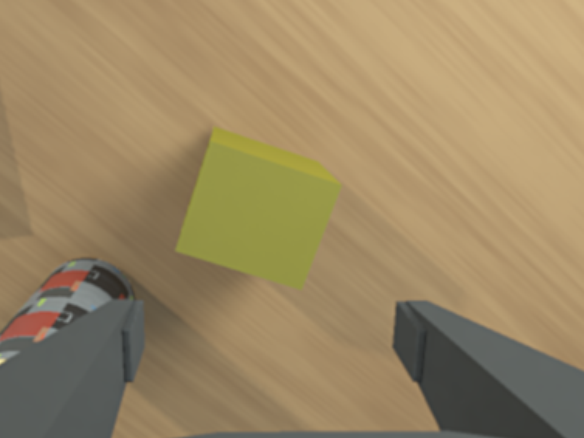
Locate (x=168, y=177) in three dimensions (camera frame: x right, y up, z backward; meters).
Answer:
(-0.070, 0.023, -0.330)

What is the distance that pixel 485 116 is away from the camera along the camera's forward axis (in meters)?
0.341

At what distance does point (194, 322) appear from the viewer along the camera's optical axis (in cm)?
35.2

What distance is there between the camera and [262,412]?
1.215 ft

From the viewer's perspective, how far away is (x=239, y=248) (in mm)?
269

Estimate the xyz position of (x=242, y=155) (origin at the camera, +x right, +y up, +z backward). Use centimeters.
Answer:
(-2.2, 2.7, -25.9)

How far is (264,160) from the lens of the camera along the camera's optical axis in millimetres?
261

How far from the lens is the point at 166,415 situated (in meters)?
0.364

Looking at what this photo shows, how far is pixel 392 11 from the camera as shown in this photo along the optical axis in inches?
12.72

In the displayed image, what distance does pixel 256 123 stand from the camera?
0.329 meters
